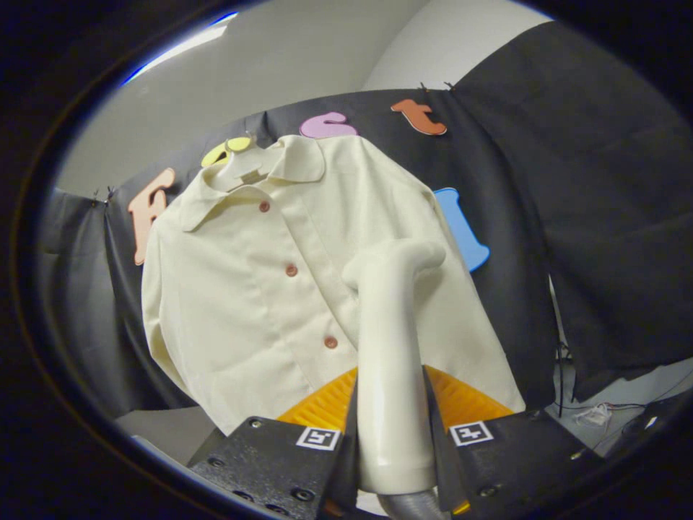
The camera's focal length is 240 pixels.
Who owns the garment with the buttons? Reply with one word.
Unknown
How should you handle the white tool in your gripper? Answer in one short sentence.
Keep a firm grip on its handle and keep its head clear of people, as it may be hot.
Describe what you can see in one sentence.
My gripper is holding a white handheld tool that looks like a garment steamer in front of a cream button-up shirt, with colourful letters on a black curtain behind it.
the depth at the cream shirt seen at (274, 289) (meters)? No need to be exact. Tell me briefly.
Close to 0.26 meters.
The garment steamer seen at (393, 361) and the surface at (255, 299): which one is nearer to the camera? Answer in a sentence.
The nearer one is the garment steamer seen at (393, 361).
